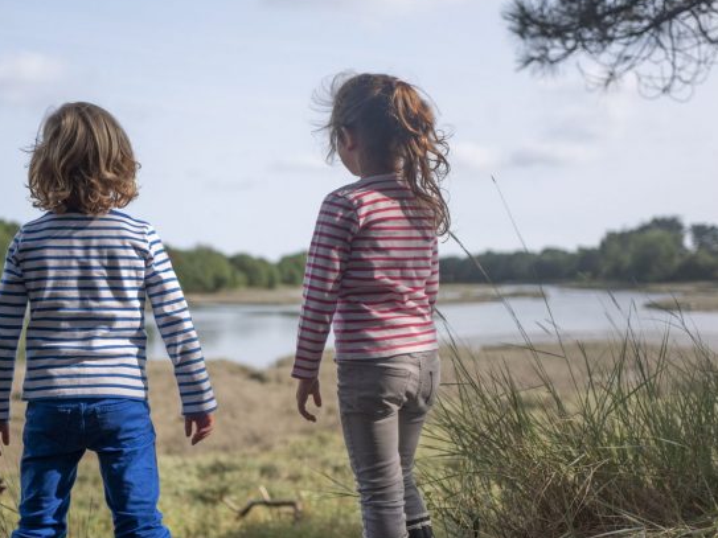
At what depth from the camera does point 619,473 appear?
2821mm

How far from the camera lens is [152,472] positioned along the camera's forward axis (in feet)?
8.70

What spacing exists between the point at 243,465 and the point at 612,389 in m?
5.45

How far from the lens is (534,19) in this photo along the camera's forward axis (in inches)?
305

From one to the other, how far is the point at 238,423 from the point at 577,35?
5.95 meters

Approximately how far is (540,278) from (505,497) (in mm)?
918

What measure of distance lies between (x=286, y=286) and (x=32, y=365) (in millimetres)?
74484

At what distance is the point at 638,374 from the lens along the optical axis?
10.5 feet

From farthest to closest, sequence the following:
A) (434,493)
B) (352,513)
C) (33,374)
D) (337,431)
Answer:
(337,431) → (352,513) → (434,493) → (33,374)

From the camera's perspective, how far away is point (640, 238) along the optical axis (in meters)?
10.1

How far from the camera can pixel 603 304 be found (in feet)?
11.8

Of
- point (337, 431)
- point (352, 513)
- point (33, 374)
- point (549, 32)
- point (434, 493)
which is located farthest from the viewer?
point (337, 431)

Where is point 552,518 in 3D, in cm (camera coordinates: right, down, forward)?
(58, 76, 281)

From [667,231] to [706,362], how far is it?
9862 mm

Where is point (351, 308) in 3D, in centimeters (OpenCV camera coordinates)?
(-3, 12, 265)

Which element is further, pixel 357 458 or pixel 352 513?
pixel 352 513

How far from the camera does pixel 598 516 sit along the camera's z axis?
2.73 meters

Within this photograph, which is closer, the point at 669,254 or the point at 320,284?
the point at 320,284

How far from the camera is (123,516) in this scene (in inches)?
102

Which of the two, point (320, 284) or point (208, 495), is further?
point (208, 495)

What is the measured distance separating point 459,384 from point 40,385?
4.29 feet

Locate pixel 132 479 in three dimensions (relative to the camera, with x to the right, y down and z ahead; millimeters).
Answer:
(-659, 615, 2584)

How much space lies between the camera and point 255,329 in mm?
37119
